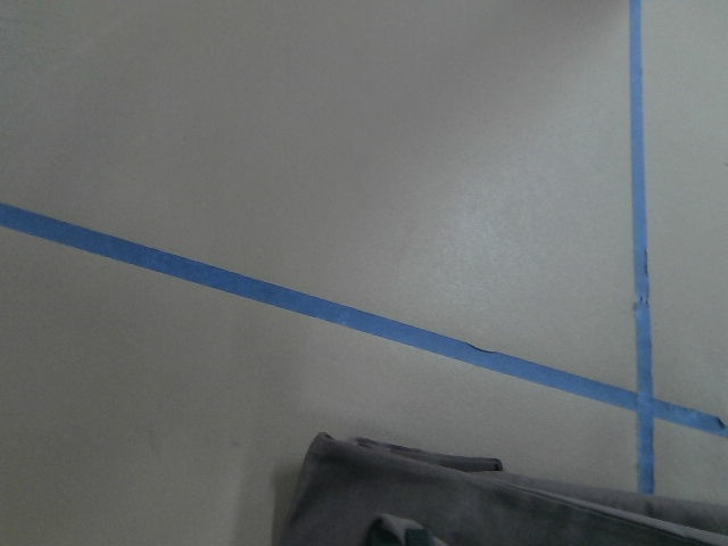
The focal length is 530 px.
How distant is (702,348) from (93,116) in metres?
0.348

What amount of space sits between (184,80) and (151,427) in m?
0.176

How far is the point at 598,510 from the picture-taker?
0.791 feet

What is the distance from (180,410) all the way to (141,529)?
46mm

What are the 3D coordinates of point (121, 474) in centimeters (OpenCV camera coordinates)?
(-9.5, 7.8, 20.7)

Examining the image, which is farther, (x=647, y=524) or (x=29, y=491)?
(x=647, y=524)

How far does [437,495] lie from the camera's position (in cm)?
22.6

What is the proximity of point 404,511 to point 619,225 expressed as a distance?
0.211 meters

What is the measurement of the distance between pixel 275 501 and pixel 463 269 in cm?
14.4

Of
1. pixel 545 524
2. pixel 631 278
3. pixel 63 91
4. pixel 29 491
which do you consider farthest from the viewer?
pixel 631 278

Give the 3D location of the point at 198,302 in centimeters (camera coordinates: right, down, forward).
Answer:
(-7.5, 1.2, 23.8)

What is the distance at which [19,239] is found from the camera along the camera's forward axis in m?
0.228

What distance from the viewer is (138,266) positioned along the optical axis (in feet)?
0.778

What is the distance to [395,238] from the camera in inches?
10.83

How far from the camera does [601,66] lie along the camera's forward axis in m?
0.365

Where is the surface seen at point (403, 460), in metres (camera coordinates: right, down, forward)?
(0.017, 0.079, 0.226)

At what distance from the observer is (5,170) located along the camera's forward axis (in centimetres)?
23.7

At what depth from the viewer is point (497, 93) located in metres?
0.331

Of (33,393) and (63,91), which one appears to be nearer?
(33,393)

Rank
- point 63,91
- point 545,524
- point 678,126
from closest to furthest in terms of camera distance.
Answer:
1. point 545,524
2. point 63,91
3. point 678,126

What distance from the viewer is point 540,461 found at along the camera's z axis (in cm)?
24.9

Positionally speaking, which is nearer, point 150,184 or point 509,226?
point 150,184

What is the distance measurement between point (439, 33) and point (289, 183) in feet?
0.502
